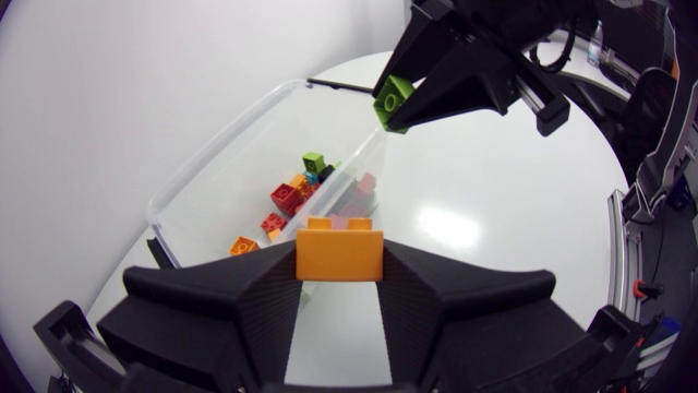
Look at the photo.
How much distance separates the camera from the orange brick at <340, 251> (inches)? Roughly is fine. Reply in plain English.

The orange brick at <340, 251> appears at a camera distance of 4 in.

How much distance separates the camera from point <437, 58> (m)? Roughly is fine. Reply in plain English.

The distance from the camera to point <437, 58> is 0.16 m.

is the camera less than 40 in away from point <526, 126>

yes

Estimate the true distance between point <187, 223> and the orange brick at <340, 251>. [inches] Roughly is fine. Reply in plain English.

The 3D distance between point <187, 223> and the orange brick at <340, 251> comes to 10 in.

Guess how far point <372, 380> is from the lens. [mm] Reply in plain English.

The distance from the camera to point <372, 380> is 221 mm.

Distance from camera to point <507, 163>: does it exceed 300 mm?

yes

